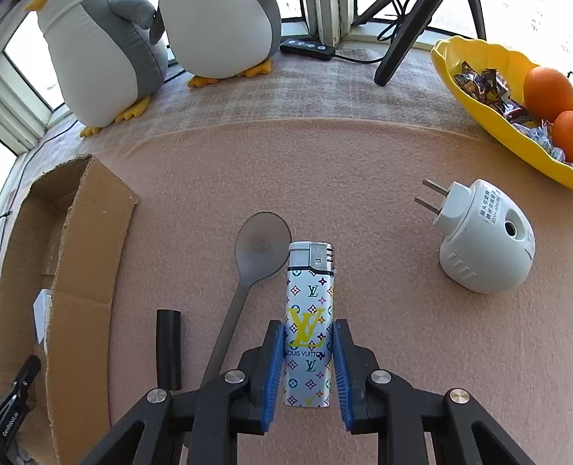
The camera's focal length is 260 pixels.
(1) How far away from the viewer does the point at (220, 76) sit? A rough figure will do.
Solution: 25 cm.
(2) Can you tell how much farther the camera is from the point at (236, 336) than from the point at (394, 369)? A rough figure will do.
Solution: 2 cm.
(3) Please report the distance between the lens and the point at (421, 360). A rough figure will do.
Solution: 12 cm.
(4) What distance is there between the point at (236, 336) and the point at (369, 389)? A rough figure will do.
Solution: 10 cm.
